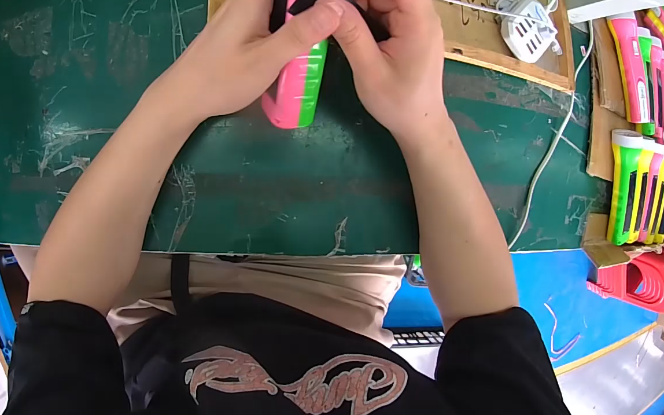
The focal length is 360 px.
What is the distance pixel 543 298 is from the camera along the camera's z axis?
1.410 m

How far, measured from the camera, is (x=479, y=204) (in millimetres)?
288

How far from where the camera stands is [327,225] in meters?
0.328

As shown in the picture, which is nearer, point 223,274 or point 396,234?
point 396,234

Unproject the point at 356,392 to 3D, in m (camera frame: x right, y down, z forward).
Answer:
(0.023, 0.139, 0.245)

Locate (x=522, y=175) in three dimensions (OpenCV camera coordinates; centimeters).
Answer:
(22.6, -3.8, 37.4)

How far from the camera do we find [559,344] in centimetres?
153.3

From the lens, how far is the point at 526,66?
0.319m

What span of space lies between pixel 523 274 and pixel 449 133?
137.8 centimetres

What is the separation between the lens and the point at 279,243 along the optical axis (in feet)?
1.050

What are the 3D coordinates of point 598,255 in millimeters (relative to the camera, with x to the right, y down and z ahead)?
(405, 64, 416)

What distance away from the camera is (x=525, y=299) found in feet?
4.569

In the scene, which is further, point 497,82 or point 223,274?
point 223,274

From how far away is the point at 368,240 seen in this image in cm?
34.2

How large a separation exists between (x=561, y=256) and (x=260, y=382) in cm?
160.2

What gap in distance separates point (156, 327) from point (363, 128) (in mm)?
333

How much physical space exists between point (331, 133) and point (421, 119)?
0.324 ft

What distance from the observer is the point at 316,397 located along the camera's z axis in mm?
255

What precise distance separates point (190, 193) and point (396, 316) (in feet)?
1.332

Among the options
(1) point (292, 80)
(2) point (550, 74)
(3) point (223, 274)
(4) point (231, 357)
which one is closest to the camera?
(1) point (292, 80)

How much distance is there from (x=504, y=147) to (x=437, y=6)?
0.536 feet

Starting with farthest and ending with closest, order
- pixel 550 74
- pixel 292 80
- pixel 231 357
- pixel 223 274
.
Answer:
1. pixel 223 274
2. pixel 550 74
3. pixel 231 357
4. pixel 292 80
